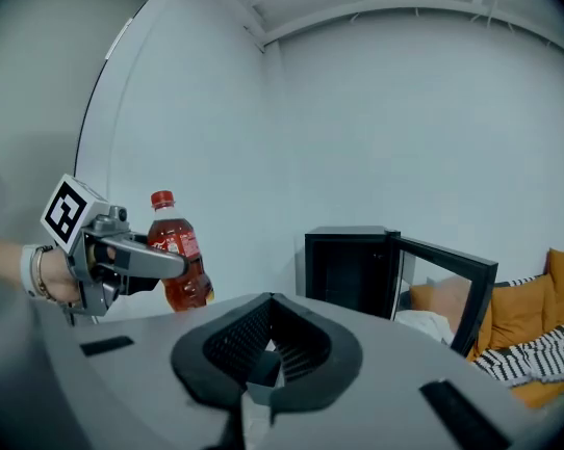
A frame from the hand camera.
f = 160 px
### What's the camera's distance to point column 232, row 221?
29.5 in

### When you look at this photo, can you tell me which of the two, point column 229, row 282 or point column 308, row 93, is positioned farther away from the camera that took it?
point column 308, row 93

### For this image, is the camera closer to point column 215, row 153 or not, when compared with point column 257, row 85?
yes

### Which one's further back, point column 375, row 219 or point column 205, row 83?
point column 375, row 219

